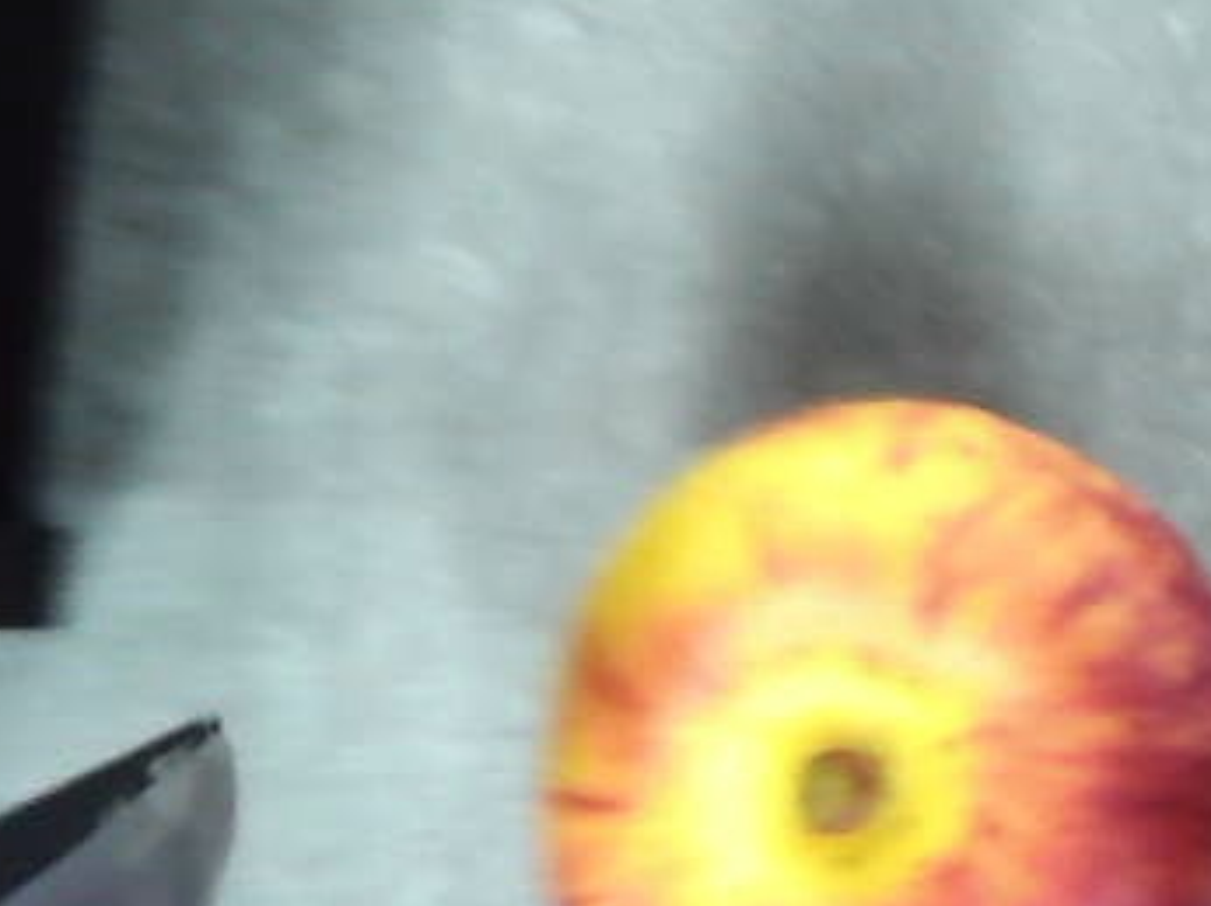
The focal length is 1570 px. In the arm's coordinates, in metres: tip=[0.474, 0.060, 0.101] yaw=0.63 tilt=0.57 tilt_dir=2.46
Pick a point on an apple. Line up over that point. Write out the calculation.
Apple: pixel (897, 785)
Spot straight below the gripper: (850, 827)
Gap right in the picture ~ 0.004 m
Gap up in the picture ~ 0.004 m
Picture right, in the arm's axes = (cos(yaw), sin(yaw)) = (cos(0.63), sin(0.63)) = (0.808, 0.589)
Picture up, in the arm's axes = (-sin(yaw), cos(yaw)) = (-0.589, 0.808)
Move = gap right * picture right + gap up * picture up = 0.004 * (0.808, 0.589) + 0.004 * (-0.589, 0.808) = (0.001, 0.006) m
Goal = tip + move = (0.474, 0.060) + (0.001, 0.006) = (0.475, 0.066) m
Length of the move = sqrt(0.001**2 + 0.006**2) = 0.006 m
Lined up before the move (within 0.02 m)? 0.006 < 0.02, so yes
